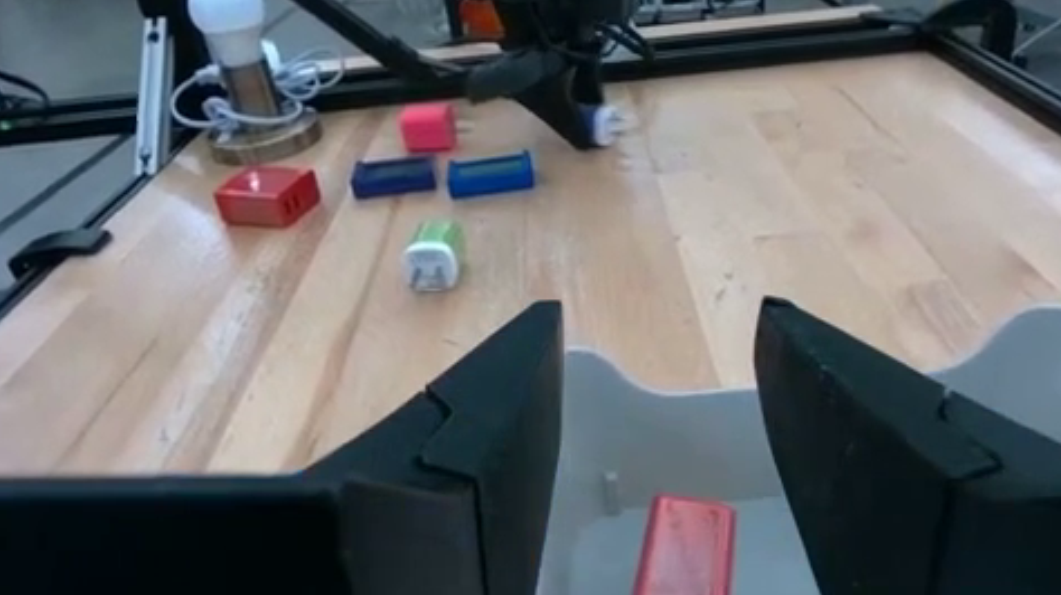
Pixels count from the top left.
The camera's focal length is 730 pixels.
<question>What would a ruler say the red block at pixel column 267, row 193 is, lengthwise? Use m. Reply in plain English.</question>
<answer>My estimate is 0.069 meters.</answer>
